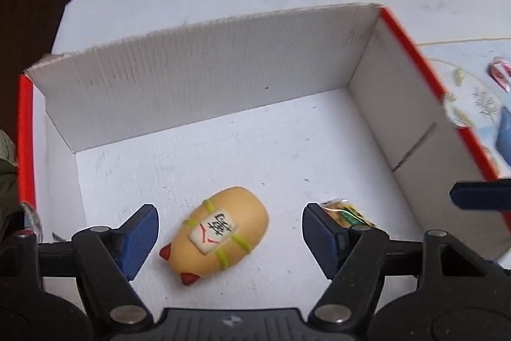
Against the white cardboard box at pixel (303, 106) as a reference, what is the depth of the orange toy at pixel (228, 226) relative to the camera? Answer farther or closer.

closer

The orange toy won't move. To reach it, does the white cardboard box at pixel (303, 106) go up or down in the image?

down

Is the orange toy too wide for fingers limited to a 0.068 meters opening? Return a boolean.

false

